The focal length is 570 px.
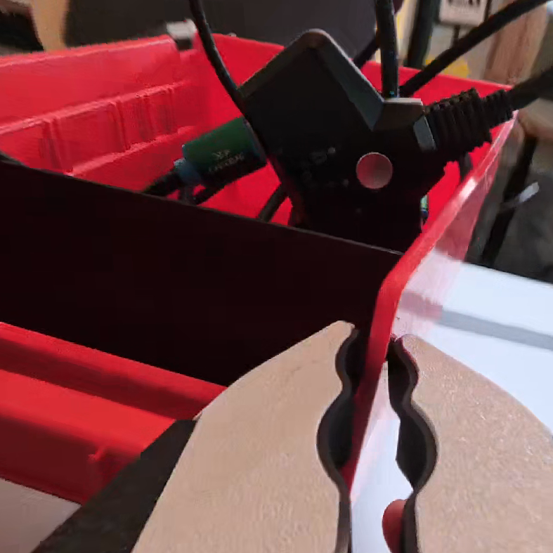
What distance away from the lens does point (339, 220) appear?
23.7 cm

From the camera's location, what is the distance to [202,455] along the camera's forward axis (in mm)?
88

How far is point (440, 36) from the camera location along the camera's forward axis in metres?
2.971

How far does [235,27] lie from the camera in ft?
1.966

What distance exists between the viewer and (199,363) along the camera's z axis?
0.226 metres

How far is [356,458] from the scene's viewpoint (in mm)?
139

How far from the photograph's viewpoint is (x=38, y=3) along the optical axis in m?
0.636

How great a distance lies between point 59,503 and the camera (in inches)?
13.25

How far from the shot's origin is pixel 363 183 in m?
0.226
